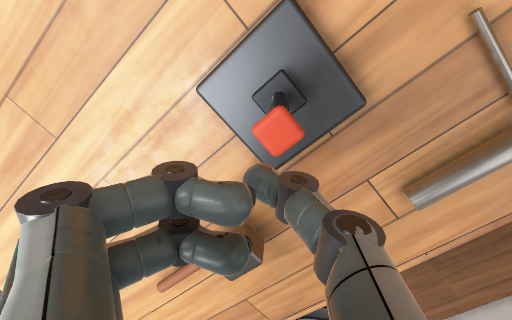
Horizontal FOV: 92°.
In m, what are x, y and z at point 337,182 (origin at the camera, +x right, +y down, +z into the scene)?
(0.125, 0.035, 0.381)

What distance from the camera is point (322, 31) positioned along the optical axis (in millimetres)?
300

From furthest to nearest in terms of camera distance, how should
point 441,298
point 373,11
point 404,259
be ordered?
1. point 441,298
2. point 404,259
3. point 373,11

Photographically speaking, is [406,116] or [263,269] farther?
[263,269]

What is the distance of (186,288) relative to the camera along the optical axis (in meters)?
0.511

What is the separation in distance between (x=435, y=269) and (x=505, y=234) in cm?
37.7

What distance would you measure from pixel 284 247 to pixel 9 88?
49.9 centimetres

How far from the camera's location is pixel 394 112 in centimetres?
33.1

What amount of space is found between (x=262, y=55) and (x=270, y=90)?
0.144 ft

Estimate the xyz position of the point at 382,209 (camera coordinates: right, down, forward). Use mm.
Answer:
(201, 78, 393)

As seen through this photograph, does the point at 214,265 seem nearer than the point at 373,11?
Yes

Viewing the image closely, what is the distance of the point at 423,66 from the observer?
306 mm

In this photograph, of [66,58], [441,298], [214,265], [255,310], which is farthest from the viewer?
[441,298]

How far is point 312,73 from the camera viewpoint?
11.71 inches

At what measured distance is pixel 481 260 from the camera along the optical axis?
134.3 centimetres

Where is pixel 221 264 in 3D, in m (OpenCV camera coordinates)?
(-0.012, 0.037, 0.088)

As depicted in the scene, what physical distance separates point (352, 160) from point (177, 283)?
16.50 inches

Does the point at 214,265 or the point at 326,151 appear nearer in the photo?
the point at 214,265

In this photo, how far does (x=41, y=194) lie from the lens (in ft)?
0.224

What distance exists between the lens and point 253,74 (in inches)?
11.97

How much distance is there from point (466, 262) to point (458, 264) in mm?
40

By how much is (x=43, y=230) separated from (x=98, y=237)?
0.038ft

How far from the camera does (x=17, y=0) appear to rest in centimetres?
31.8
